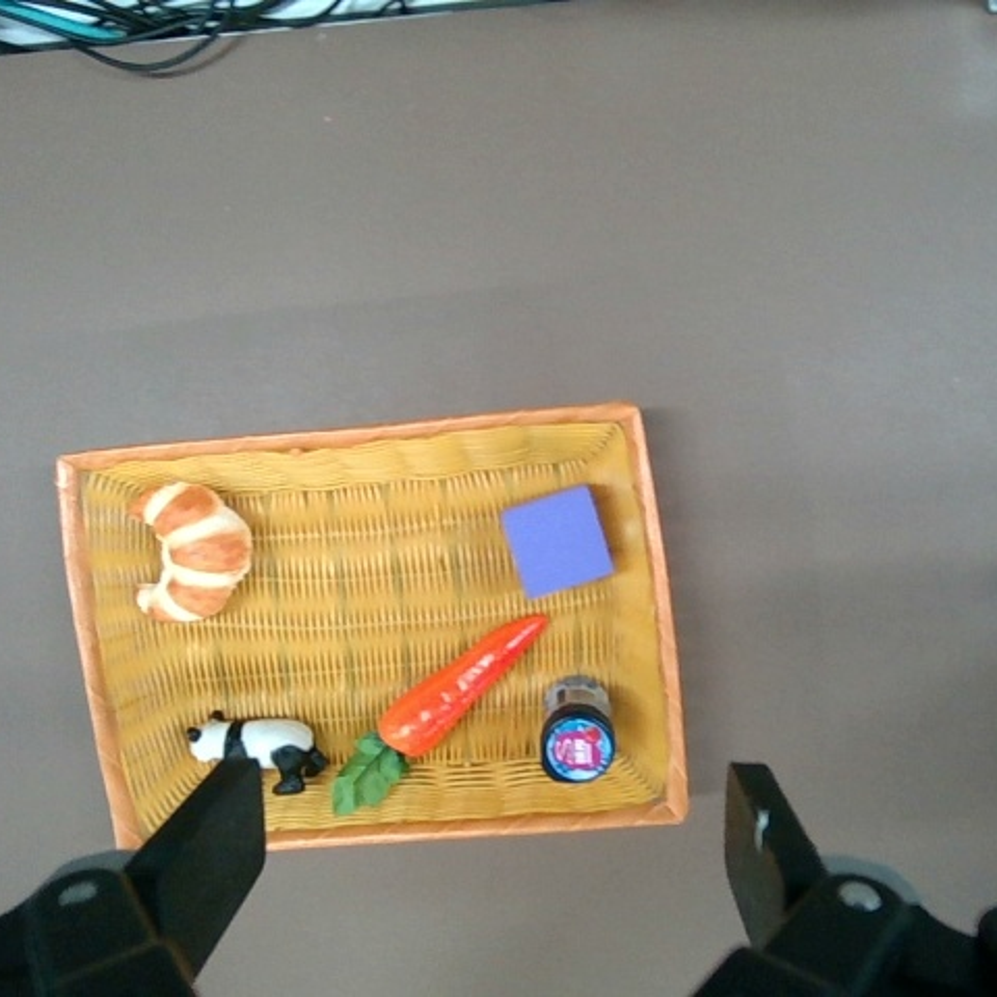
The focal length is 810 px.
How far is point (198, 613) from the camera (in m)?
0.56
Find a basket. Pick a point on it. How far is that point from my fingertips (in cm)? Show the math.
Where the fingertips would meet: at (494, 811), depth ~ 16.4 cm
Basket: at (383, 570), depth ~ 59.7 cm
Forward = object depth - fingertip depth = 59.7 - 16.4 = 43.3 cm
Right of the fingertips ~ -10.9 cm
Down from the fingertips ~ -1.6 cm
Total distance = sqrt(forward**2 + right**2 + down**2) = sqrt(43.3**2 + (-10.9)**2 + (-1.6)**2) = 44.7 cm
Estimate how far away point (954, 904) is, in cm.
60.6
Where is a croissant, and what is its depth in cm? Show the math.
Pixel: (202, 534)
Edges: (186, 484), (199, 620)
Size in the image = sqrt((199 - 186)**2 + (620 - 484)**2) = 137 px
Real size ~ 9.6 cm
Depth = focal length * real size / size in the image = 810 * 9.6 / 137 = 56.8 cm
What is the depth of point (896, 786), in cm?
60.2
